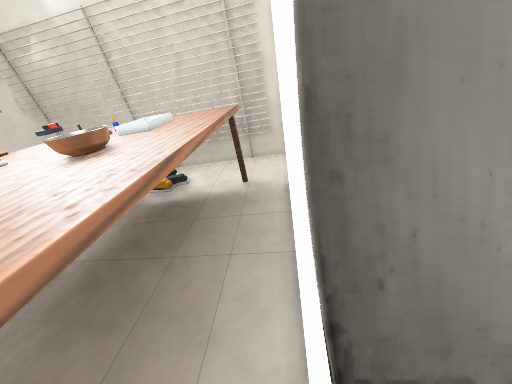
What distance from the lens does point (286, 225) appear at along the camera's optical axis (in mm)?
1346

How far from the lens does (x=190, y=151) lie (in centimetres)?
78.1

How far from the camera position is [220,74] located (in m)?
2.165

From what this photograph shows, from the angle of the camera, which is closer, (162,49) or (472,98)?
(472,98)

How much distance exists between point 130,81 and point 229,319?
8.983 ft

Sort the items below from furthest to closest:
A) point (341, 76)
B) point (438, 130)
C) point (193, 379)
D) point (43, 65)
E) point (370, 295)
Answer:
point (43, 65), point (193, 379), point (341, 76), point (370, 295), point (438, 130)

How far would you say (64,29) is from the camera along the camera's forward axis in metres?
2.087

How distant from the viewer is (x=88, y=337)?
916 millimetres

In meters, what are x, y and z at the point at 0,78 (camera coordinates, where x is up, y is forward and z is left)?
(1.450, 2.458, 3.264)

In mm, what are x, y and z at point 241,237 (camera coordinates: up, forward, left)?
(-312, 1321, 100)

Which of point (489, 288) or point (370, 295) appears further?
point (370, 295)

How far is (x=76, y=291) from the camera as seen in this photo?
116.7 cm

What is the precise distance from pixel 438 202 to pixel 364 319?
0.227 metres

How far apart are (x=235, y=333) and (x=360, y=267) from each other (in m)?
0.792

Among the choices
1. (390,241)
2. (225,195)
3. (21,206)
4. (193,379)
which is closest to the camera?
(390,241)

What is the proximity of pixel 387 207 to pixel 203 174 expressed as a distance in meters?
2.396

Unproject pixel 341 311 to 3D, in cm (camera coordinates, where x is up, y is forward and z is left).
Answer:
(-25.0, 40.2, -17.9)

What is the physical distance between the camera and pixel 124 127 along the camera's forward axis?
124.4cm

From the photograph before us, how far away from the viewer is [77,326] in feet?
3.192

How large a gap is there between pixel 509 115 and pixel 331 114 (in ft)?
0.901

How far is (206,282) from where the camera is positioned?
1.062m

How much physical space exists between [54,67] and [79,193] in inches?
120.32

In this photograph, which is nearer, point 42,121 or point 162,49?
point 162,49
